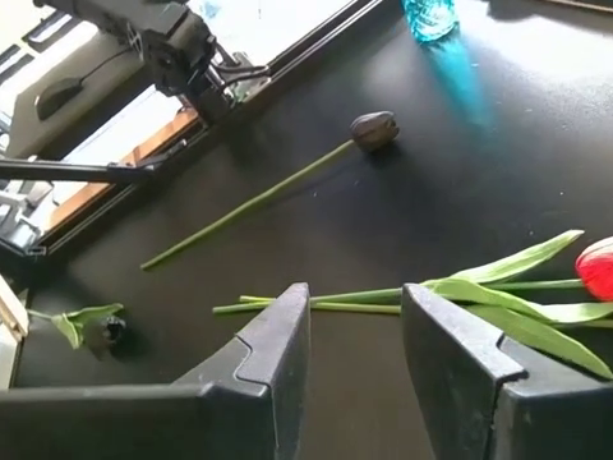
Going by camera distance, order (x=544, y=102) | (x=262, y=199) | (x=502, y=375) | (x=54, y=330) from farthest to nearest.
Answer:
(x=54, y=330) → (x=262, y=199) → (x=544, y=102) → (x=502, y=375)

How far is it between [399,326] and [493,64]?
0.963 feet

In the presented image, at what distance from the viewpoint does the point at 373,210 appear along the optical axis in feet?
1.222

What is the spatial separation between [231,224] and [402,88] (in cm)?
24.5

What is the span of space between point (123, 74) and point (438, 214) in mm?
784

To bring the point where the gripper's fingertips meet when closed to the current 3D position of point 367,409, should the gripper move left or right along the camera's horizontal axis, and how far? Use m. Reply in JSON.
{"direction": "right", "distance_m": 0.024}

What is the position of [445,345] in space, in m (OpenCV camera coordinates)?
(0.026, 0.022, 0.076)

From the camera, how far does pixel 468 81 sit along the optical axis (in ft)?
1.370

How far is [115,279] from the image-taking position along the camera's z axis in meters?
0.516

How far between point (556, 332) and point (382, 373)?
0.110 meters

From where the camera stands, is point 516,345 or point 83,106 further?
point 83,106

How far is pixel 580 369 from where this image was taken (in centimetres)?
21.8

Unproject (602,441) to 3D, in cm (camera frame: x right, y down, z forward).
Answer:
(3.0, 2.1, 4.0)

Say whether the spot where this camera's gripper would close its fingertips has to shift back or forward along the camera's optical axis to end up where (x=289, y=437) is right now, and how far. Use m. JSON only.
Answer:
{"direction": "back", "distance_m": 0.033}

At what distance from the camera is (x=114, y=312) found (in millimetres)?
470

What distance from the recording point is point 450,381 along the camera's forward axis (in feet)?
0.246

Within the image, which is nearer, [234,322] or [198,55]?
[234,322]

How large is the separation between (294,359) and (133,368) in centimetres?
37.9

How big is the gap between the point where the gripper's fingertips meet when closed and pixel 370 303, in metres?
0.210

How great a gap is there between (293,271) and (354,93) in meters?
0.253

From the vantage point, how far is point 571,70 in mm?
356

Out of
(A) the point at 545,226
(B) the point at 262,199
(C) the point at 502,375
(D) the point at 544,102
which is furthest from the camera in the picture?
(B) the point at 262,199

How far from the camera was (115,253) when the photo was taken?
556 mm

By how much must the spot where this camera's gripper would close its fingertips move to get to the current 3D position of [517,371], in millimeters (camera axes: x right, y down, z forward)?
(17, 3, -47)

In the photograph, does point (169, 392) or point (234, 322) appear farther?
point (234, 322)

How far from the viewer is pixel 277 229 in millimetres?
422

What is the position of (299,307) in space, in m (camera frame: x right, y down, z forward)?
(-0.001, 0.016, 0.089)
